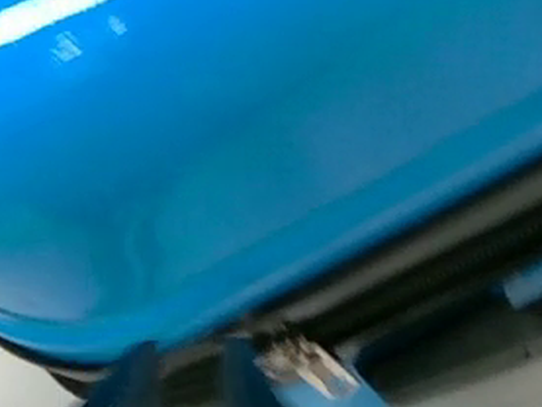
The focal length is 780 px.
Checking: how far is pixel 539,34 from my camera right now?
That's 16.6 centimetres.
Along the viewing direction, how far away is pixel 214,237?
That's 17.5 centimetres.
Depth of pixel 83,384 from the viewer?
Roughly 21.7 centimetres from the viewpoint.
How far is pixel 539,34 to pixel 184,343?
Estimated: 11.2 centimetres.
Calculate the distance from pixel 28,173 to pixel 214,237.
They're about 4.6 centimetres apart.
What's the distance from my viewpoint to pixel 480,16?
Looks like 15.8 centimetres.
